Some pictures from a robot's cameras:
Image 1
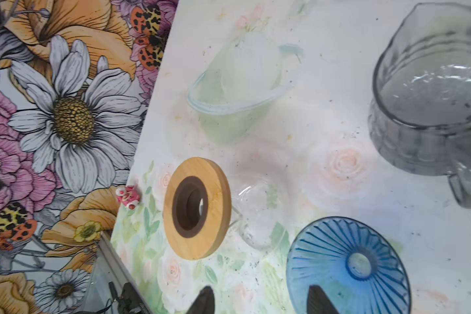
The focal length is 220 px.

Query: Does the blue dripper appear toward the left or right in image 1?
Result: Right
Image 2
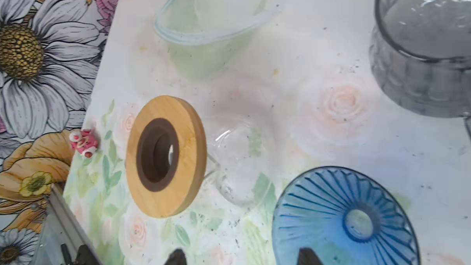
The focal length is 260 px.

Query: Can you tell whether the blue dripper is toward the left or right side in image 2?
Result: Right
